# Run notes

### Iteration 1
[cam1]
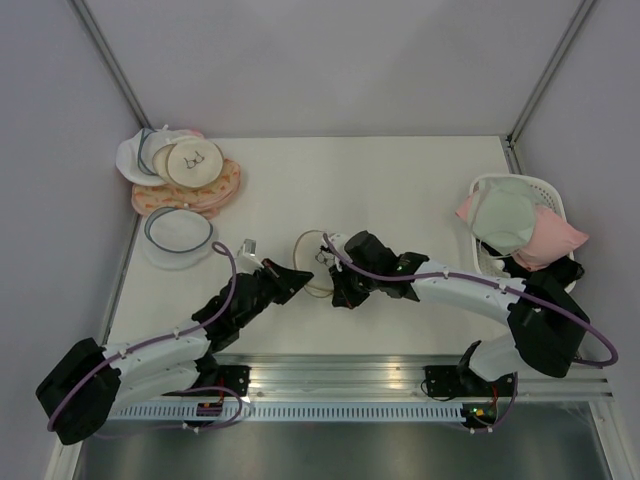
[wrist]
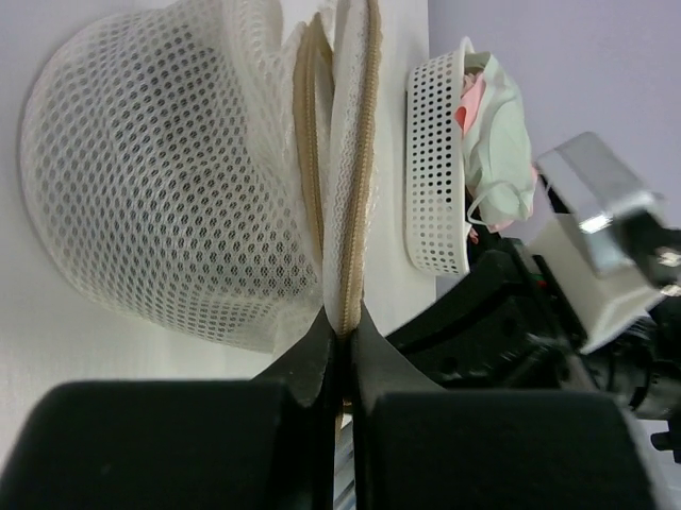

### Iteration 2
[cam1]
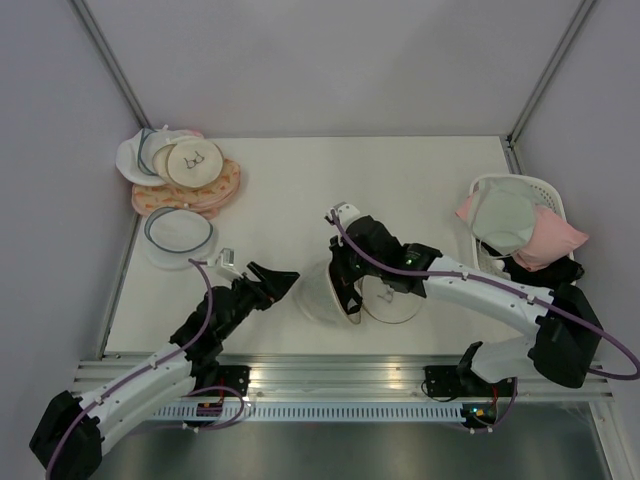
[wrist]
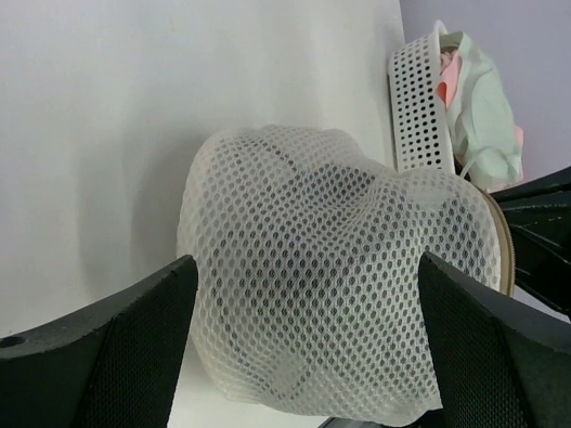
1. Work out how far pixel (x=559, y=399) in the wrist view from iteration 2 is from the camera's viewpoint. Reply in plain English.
61 mm from the camera.
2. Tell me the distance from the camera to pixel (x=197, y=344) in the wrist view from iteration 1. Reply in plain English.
244 mm from the camera.
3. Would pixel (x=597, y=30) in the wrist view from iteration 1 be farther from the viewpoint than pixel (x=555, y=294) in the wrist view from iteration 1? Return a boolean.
True
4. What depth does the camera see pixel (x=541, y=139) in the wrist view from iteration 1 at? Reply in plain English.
720 mm.
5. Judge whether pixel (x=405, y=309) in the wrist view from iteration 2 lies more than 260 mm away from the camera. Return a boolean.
False
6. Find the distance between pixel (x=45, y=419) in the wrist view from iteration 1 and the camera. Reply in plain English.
Around 34 mm.
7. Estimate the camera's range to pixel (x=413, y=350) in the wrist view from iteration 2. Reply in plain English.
Its depth is about 189 mm.
